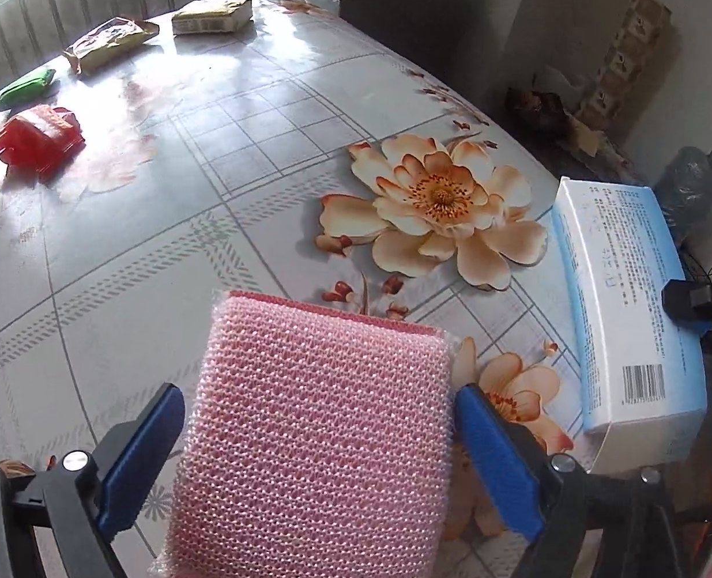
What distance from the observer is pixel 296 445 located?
85mm

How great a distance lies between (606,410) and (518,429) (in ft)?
0.263

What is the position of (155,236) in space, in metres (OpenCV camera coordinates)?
(-0.096, -0.026, 0.150)

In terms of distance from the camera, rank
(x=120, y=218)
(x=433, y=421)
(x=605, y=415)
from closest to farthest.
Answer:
(x=433, y=421) < (x=605, y=415) < (x=120, y=218)

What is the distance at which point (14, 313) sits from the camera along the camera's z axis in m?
0.116

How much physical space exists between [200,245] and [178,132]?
0.096 m

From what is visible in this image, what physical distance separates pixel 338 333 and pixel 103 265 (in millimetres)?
122

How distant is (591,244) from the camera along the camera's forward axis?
0.159m

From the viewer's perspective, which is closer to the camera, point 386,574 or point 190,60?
point 386,574

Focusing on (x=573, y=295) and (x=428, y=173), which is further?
(x=428, y=173)

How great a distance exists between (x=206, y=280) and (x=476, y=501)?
14.6 cm

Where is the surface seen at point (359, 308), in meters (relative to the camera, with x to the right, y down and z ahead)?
(0.001, 0.008, 0.148)

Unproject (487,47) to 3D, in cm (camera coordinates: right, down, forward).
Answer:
(49.1, -84.4, 97.7)

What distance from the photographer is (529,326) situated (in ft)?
0.517

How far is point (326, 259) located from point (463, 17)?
3.896ft

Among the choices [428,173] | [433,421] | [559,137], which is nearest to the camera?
[433,421]

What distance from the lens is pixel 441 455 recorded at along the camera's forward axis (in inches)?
3.64

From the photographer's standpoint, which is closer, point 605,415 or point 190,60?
point 605,415

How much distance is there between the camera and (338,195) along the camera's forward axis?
0.582ft

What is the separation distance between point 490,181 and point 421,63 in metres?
1.017

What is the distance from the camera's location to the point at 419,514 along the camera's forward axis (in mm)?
80

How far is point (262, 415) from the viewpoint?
0.089 metres

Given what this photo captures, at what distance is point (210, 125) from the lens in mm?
194
